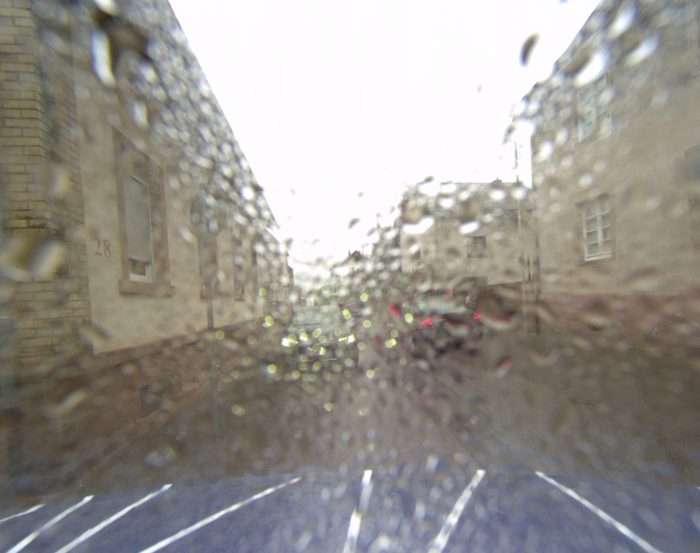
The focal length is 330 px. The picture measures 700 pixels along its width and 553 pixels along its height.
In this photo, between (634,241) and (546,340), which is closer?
(634,241)

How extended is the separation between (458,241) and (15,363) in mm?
20391

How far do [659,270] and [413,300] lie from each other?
15474 millimetres

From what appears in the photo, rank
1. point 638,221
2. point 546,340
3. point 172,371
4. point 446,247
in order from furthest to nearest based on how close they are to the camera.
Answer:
point 446,247 → point 546,340 → point 638,221 → point 172,371

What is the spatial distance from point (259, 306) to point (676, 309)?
12414 millimetres

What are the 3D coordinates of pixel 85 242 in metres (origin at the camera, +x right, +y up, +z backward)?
(-2.84, 0.35, -3.85)

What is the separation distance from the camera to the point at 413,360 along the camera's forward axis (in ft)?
27.9

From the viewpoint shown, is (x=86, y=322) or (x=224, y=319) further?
(x=224, y=319)

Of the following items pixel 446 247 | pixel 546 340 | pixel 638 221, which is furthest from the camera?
pixel 446 247

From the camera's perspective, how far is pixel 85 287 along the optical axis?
3.72m

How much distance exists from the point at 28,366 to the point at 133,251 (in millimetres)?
2406

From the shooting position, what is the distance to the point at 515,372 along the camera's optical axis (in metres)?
6.37

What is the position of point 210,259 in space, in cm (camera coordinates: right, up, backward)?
(-325, 36, -816)

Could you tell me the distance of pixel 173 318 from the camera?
5.74m

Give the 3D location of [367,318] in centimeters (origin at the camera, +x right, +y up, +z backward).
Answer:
(155, -341, -2691)

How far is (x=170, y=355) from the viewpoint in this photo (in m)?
5.27

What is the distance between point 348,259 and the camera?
76.4 metres

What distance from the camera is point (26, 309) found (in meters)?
2.99

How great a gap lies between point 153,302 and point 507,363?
692cm

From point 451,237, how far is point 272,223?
1150cm

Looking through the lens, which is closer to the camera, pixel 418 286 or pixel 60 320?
pixel 60 320

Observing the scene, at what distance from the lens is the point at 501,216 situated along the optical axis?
69.3 feet

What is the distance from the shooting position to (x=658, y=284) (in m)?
6.11
